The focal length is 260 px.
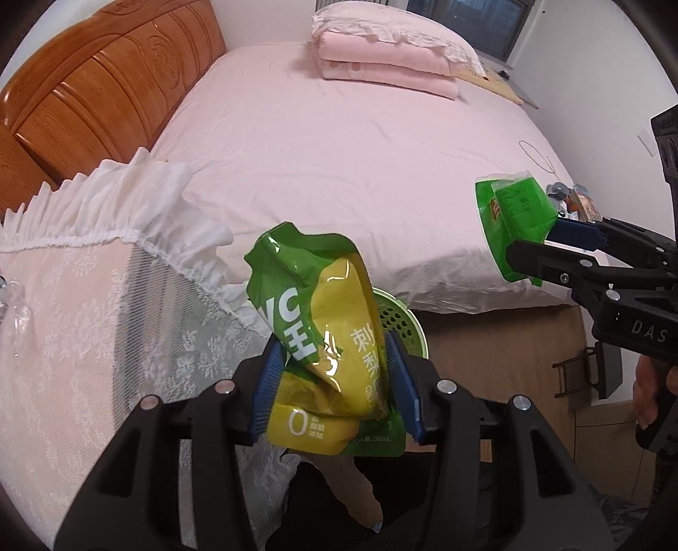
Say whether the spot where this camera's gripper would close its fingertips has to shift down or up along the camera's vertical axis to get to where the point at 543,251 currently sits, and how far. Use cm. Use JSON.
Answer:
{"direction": "up", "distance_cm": 4.7}

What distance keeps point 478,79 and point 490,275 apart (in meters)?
1.442

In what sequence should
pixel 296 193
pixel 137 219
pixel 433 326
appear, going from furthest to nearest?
pixel 433 326 > pixel 296 193 > pixel 137 219

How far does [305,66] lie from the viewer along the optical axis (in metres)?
0.922

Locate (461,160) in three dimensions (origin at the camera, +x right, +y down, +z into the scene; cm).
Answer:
(41.8, -38.0, 72.3)

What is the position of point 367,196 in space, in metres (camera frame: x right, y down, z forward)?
(0.080, -0.194, 0.609)

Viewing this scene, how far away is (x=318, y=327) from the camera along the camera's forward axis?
3.88 inches

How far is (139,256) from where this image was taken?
178 millimetres

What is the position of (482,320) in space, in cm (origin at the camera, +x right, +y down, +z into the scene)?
(68.8, 20.5, 105.5)

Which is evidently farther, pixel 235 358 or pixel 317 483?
pixel 317 483

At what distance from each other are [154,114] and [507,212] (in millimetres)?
993

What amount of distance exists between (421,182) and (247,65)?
105.3 cm

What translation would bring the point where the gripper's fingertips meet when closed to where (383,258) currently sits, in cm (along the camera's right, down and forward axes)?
(10.7, -7.4, 42.8)

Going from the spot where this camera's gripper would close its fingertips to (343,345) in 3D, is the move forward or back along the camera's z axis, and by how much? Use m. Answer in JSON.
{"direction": "back", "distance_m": 0.032}

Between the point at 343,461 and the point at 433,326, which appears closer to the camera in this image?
the point at 343,461

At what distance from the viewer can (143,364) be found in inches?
6.67

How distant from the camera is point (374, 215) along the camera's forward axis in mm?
588

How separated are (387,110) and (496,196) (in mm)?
884

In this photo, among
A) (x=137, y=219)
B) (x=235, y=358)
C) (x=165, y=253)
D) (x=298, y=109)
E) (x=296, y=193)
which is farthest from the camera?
(x=298, y=109)

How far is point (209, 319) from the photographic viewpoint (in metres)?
0.285

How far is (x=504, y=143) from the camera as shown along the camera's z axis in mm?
858

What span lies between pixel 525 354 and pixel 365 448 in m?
1.350

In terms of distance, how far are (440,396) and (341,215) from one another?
54.0cm

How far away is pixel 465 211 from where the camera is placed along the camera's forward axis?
62.5cm

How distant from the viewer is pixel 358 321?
0.104 metres

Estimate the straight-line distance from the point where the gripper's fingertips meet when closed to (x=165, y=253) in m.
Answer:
0.185

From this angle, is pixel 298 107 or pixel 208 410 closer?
pixel 208 410
